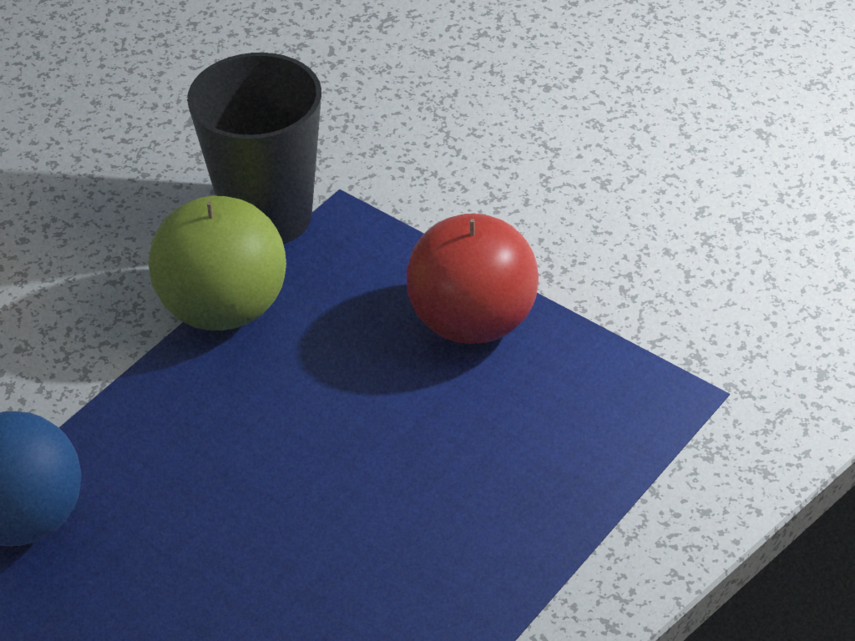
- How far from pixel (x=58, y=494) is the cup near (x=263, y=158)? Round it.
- Pixel (x=58, y=494) lies at a distance from the cup near (x=263, y=158) of about 23 cm.
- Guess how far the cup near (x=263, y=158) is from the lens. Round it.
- The picture puts the cup near (x=263, y=158) at a depth of 102 cm.
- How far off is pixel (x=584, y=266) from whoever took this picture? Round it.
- The z-distance from the camera to pixel (x=584, y=266) is 106 cm.
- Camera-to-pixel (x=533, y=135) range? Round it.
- From where the picture was taken, pixel (x=533, y=135) is about 114 cm away.
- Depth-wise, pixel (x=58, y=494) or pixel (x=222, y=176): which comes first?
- Checking pixel (x=58, y=494) against pixel (x=222, y=176), the one with less depth is pixel (x=58, y=494).
